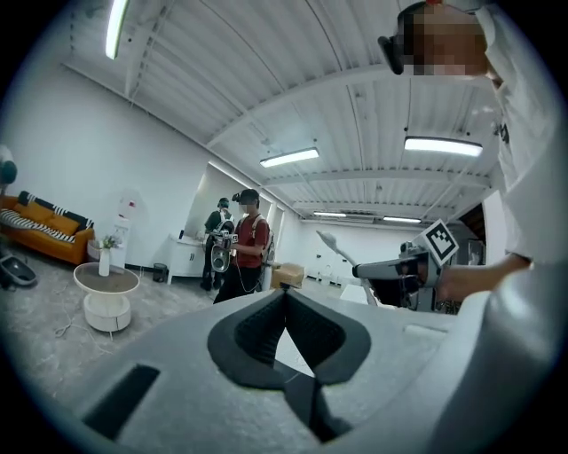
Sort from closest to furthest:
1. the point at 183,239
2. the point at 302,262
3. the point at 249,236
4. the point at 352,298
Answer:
the point at 249,236 → the point at 352,298 → the point at 183,239 → the point at 302,262

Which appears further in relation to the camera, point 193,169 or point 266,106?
point 193,169

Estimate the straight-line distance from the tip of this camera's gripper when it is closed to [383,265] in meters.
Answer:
0.156

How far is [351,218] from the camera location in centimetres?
480.7

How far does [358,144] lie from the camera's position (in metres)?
1.855

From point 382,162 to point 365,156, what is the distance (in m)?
0.368

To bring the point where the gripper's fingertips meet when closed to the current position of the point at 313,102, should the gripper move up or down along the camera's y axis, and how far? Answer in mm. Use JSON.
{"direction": "up", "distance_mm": 1638}

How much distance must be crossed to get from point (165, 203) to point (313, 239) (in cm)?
502.9

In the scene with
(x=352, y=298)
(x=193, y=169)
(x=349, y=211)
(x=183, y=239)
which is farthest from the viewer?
(x=349, y=211)

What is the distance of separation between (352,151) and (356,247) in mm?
3799

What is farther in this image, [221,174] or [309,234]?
[309,234]

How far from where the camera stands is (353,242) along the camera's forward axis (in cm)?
480.9

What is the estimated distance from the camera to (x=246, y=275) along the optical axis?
122.9 cm

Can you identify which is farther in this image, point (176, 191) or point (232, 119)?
point (176, 191)

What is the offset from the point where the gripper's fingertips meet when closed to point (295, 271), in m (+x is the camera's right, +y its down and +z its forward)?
(0.269, 1.246, 3.374)

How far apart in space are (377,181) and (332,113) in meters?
1.931

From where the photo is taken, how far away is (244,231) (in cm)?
131.1

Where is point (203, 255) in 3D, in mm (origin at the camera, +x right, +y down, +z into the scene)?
(-1558, 617, 2308)

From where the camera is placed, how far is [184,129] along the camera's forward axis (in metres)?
1.888

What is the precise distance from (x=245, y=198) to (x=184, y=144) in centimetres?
229.6

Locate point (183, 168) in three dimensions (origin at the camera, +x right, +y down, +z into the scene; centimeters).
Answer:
(-202.1, -111.4, 217.8)

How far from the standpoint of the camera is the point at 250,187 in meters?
3.755

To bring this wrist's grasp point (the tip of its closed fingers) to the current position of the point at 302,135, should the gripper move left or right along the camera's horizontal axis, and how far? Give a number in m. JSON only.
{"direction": "right", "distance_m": 0.283}

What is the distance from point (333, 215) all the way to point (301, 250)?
81.27 inches

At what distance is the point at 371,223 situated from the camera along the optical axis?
14.587 ft

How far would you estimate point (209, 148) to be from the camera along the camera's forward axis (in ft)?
7.923

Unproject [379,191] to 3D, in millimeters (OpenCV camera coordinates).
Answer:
(2448, -827, 3000)
